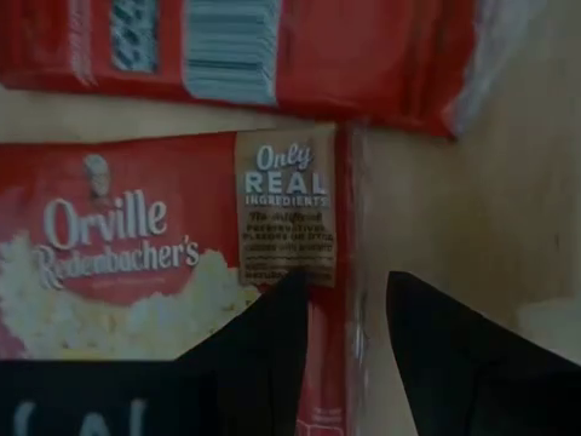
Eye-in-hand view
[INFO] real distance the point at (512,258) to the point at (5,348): 17 centimetres
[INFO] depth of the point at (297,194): 11 centimetres
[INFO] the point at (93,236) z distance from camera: 13 centimetres
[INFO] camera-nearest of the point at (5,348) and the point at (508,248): The point at (508,248)
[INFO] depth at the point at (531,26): 9 centimetres
